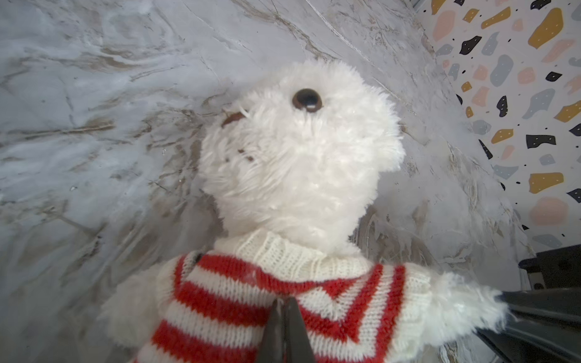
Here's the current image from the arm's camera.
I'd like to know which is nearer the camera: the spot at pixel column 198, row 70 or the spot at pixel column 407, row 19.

the spot at pixel column 198, row 70

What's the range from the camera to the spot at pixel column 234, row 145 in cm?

11.7 cm

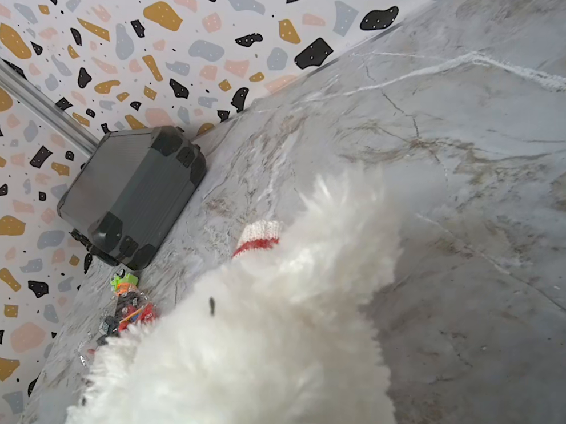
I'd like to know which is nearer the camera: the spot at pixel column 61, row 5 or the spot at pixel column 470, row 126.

the spot at pixel column 470, row 126

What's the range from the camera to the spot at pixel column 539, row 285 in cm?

27.0 cm

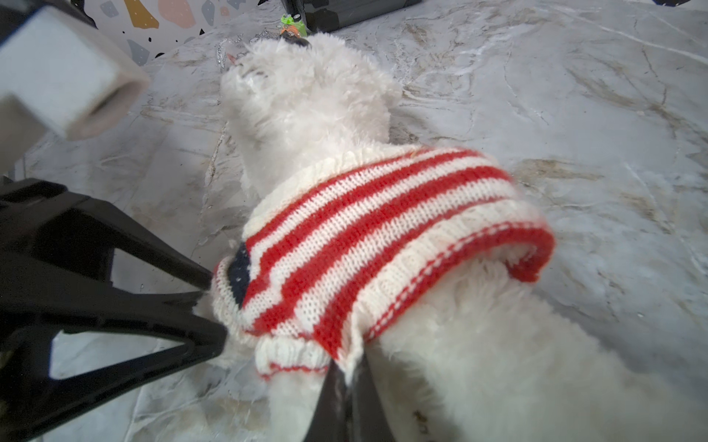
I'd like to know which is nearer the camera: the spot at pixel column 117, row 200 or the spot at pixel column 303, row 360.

the spot at pixel column 303, row 360

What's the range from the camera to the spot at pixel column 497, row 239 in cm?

8.1 cm

